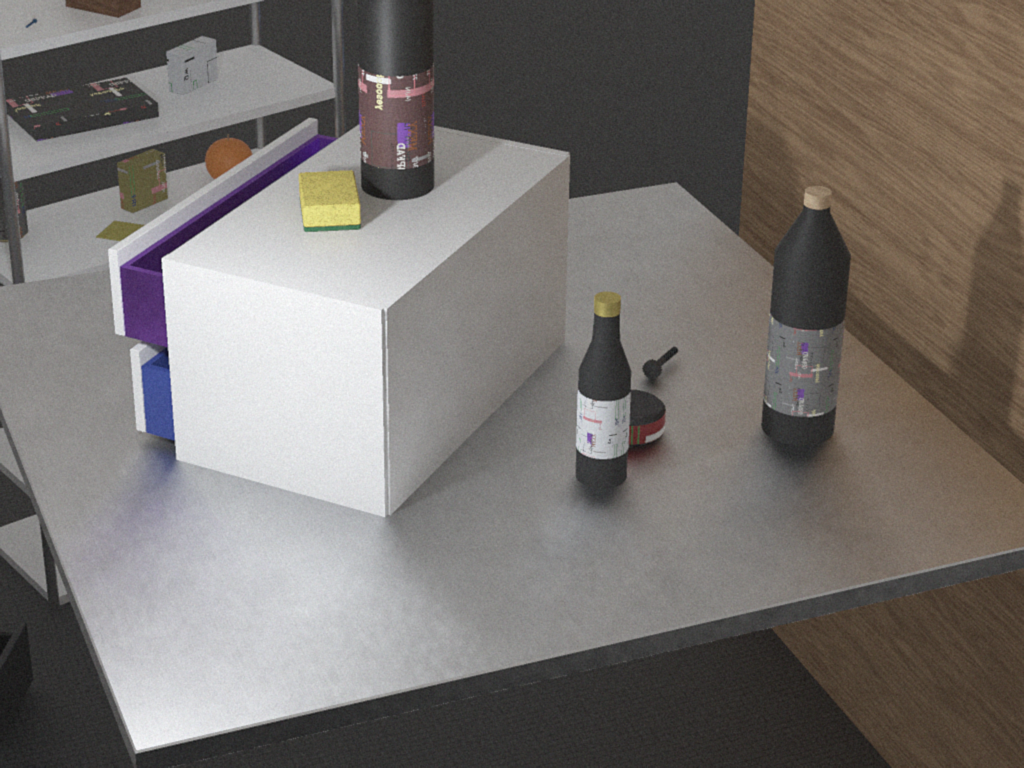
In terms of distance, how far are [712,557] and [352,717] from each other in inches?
18.15

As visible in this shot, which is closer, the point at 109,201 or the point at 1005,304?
the point at 1005,304

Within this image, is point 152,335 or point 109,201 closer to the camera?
point 152,335

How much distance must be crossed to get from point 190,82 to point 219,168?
17.1cm

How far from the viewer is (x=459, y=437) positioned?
8.407 ft

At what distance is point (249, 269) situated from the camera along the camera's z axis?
2.387 meters

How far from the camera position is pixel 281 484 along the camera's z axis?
2.477 meters

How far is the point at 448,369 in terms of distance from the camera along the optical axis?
2.489 metres

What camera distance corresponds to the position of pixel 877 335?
3.011m

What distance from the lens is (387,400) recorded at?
2.361m

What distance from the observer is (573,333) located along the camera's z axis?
111.23 inches

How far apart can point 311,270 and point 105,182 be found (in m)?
2.762

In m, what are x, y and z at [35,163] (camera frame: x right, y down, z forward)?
(-0.702, -0.325, 3.186)

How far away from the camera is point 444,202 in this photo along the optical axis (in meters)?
2.551

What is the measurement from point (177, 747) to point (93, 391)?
0.715 m

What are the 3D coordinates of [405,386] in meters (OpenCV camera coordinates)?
(-0.118, 0.003, 2.393)

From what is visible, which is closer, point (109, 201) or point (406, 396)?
point (406, 396)
